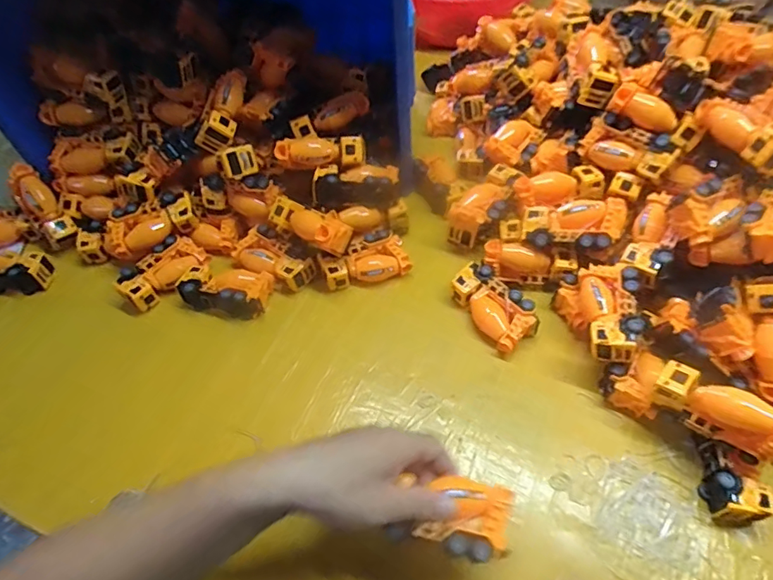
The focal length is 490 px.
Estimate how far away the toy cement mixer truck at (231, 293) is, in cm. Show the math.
Edges: (176, 285), (270, 295)
True span ≈ 11.3 cm
Span in the image = √((270 - 176)² + (295 - 285)²) = 95 px
Depth = focal length × true span / span in the image = 490 × 11.3 / 95 = 58.3 cm
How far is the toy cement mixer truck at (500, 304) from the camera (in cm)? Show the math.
Edges: (466, 264), (532, 336)
True span ≈ 10.9 cm
Span in the image = √((532 - 466)² + (336 - 264)²) = 98 px
Depth = focal length × true span / span in the image = 490 × 10.9 / 98 = 54.5 cm
